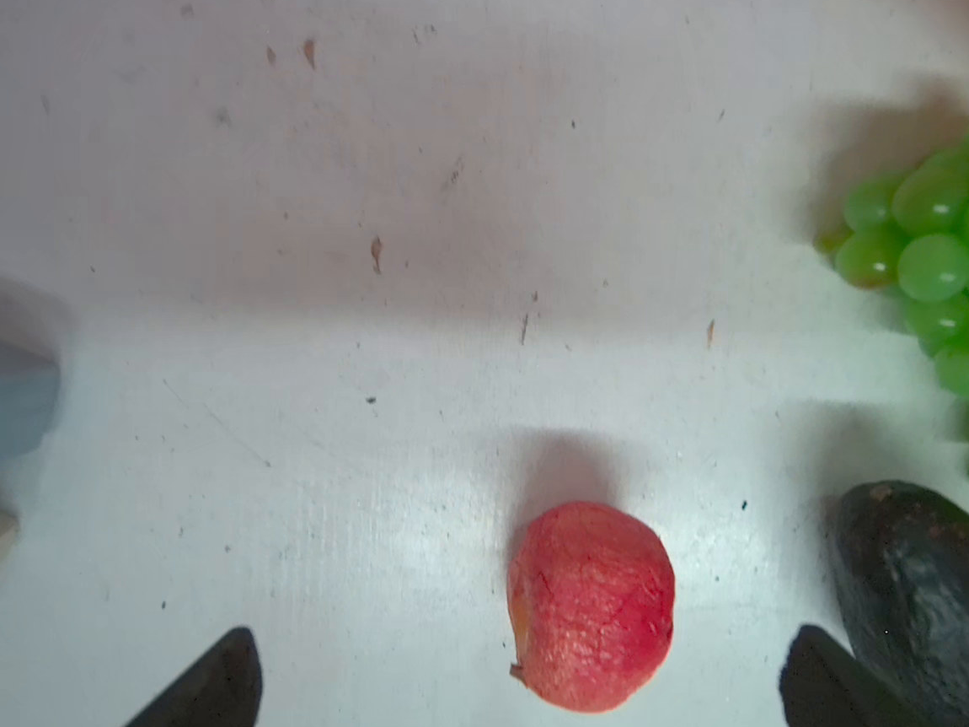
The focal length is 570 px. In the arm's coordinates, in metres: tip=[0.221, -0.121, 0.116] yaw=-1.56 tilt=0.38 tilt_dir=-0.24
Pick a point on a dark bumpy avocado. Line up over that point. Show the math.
Dark bumpy avocado: pixel (947, 613)
Spot straight below the gripper: (481, 462)
Gap right in the image ≈ 0.141 m
Gap up in the image ≈ -0.036 m
Image right, in the arm's axes = (cos(yaw), sin(yaw)) = (cos(-1.56), sin(-1.56)) = (0.011, -1.000)
Image up, in the arm's axes = (-sin(yaw), cos(yaw)) = (1.000, 0.011)
Move = gap right × image right + gap up × image up = 0.141 × (0.011, -1.000) + (-0.036) × (1.000, 0.011) = (-0.034, -0.141) m
New position = tip + move = (0.221, -0.121) + (-0.034, -0.141) = (0.187, -0.262) m
Length of the move = √((-0.034)² + (-0.141)²) = 0.145 m
Already lined up (within 0.02 m)? 0.145 ≥ 0.02, so no
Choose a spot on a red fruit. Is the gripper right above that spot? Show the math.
Red fruit: pixel (588, 574)
Spot straight below the gripper: (481, 462)
Gap right in the image ≈ 0.029 m
Gap up in the image ≈ -0.019 m
Image right, in the arm's axes = (cos(yaw), sin(yaw)) = (cos(-1.56), sin(-1.56)) = (0.011, -1.000)
Image up, in the arm's axes = (-sin(yaw), cos(yaw)) = (1.000, 0.011)
Move = gap right × image right + gap up × image up = 0.029 × (0.011, -1.000) + (-0.019) × (1.000, 0.011) = (-0.019, -0.029) m
New position = tip + move = (0.221, -0.121) + (-0.019, -0.029) = (0.202, -0.150) m
Length of the move = √((-0.019)² + (-0.029)²) = 0.035 m
Lined up (within 0.02 m)? 0.035 ≥ 0.02, so no
